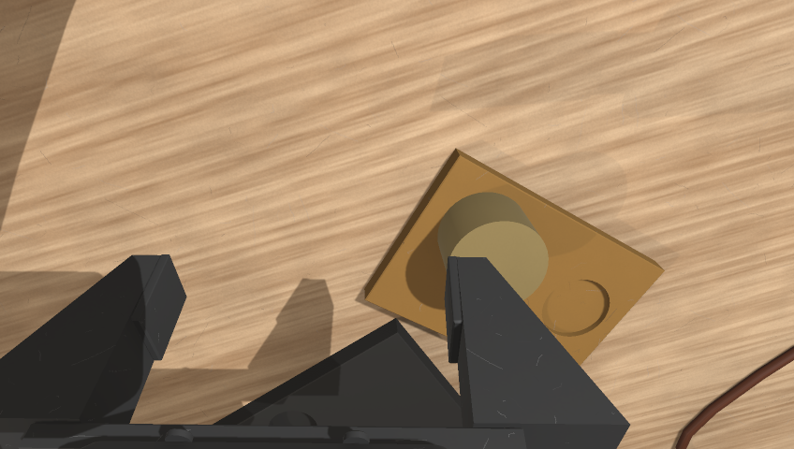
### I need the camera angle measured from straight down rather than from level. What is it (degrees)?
26

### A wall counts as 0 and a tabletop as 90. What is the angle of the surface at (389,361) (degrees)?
90

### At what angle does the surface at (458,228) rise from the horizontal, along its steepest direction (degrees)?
90

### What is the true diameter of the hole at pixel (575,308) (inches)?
1.3

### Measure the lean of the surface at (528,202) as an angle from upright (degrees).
89

